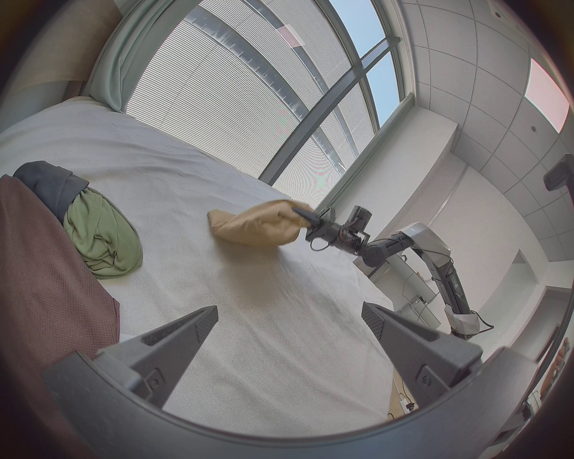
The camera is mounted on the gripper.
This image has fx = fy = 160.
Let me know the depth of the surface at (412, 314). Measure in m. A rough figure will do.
1.64

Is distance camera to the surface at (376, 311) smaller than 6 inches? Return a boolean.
true

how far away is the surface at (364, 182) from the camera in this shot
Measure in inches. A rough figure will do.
77

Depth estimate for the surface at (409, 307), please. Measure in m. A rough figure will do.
1.77

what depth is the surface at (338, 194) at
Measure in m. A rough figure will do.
2.09

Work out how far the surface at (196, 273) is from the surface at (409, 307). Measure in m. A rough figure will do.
2.72

